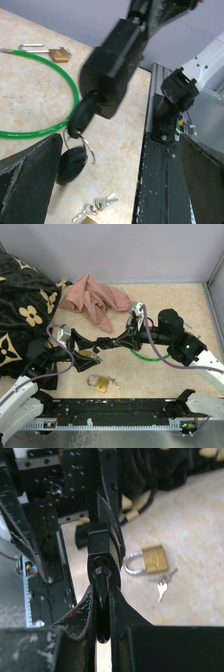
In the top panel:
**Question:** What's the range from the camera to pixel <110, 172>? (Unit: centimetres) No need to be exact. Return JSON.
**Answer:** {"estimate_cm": 42}

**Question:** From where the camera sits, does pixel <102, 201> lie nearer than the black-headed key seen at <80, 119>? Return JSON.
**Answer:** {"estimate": false}

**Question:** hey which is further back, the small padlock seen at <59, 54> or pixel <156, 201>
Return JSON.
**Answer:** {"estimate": "small padlock seen at <59, 54>"}

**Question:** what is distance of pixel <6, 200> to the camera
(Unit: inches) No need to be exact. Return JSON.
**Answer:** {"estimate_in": 3}

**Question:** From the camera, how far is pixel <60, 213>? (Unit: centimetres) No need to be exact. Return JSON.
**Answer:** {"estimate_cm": 34}

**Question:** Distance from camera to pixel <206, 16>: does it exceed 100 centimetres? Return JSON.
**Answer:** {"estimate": false}

